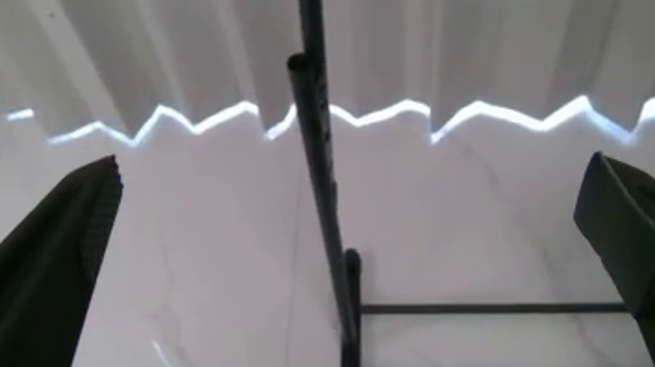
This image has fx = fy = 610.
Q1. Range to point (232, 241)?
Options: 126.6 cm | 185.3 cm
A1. 126.6 cm

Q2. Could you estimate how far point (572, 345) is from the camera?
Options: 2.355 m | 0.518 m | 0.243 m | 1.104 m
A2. 1.104 m

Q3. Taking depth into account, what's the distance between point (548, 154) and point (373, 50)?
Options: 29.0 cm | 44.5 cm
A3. 44.5 cm

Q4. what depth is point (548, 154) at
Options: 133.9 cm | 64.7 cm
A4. 133.9 cm

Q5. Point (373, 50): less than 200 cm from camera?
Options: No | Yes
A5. Yes

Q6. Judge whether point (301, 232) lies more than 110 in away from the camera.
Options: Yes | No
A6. No

